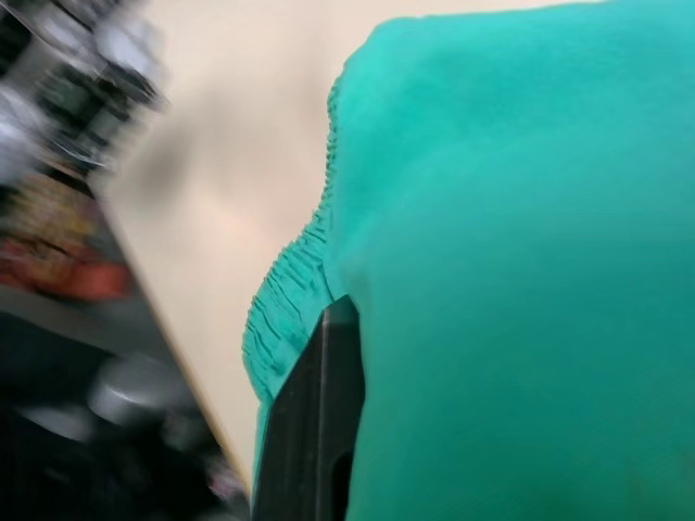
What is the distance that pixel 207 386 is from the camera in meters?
0.307

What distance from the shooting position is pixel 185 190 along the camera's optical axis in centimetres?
39.8

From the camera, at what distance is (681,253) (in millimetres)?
76

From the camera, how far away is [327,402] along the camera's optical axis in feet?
0.209

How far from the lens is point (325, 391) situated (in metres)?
0.065

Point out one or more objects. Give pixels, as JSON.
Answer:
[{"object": "cloth", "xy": [520, 217]}]

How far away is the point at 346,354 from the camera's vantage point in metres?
0.070

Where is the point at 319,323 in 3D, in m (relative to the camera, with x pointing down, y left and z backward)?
(0.012, 0.005, -0.074)

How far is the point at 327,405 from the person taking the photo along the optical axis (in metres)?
0.063

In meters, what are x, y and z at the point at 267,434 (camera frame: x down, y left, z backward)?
(0.026, 0.012, -0.063)

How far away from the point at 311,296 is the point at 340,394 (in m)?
0.050

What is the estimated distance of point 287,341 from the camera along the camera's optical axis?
116mm
